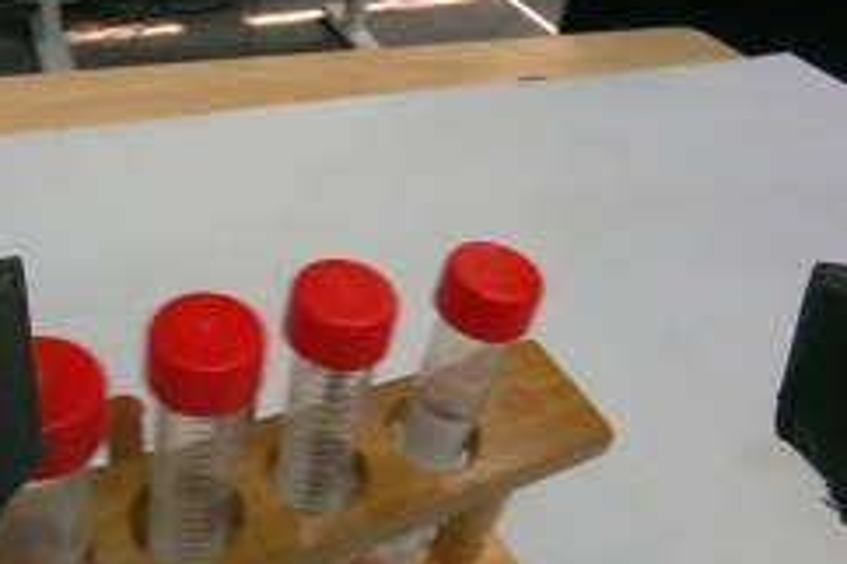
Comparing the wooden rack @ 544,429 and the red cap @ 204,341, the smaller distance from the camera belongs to the red cap.
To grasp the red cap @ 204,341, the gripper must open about 1.8 cm.
